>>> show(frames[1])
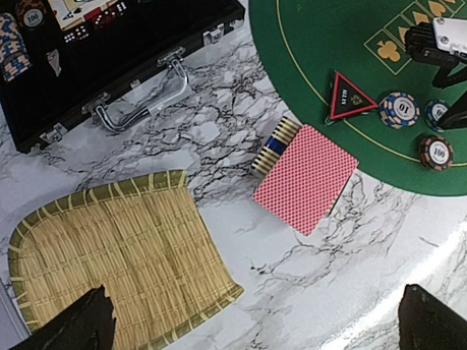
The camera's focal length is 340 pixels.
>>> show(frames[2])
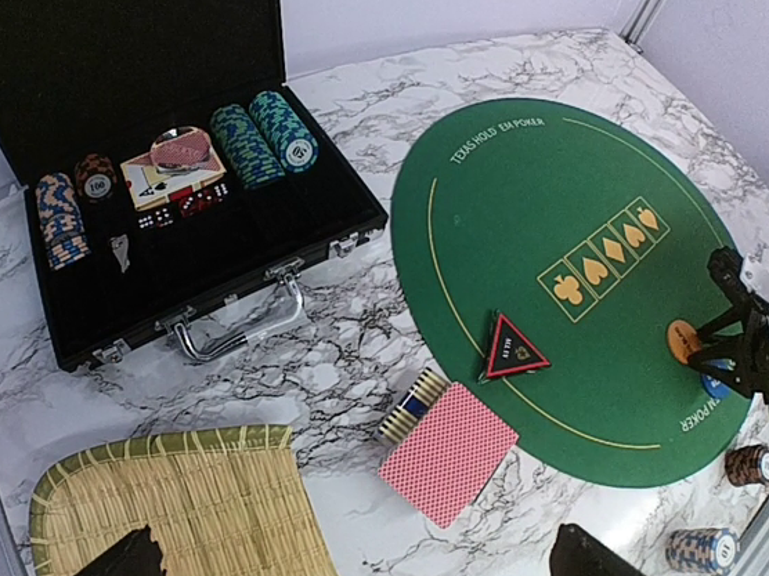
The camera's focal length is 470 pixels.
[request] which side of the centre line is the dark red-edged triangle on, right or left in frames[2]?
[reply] right
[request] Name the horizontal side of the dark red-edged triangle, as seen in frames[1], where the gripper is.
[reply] left
